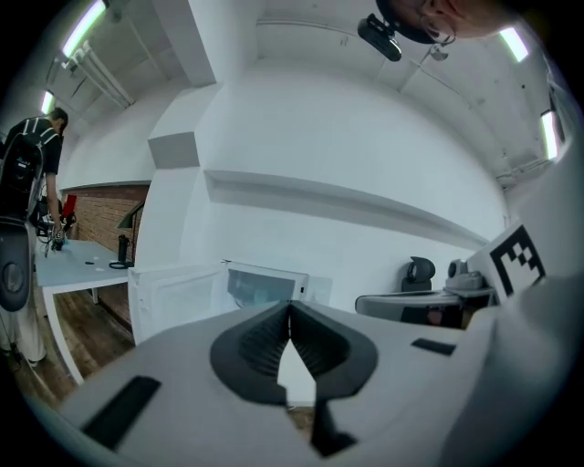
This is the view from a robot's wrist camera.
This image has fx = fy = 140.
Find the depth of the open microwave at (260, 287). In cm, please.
56.2 centimeters.

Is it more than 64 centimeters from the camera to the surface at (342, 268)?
Yes.

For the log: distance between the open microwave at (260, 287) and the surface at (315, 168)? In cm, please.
66.0 centimeters.

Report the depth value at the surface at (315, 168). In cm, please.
70.1 centimeters.

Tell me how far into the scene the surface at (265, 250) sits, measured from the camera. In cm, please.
80.7 centimeters.

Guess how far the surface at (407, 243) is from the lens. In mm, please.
868 millimeters.

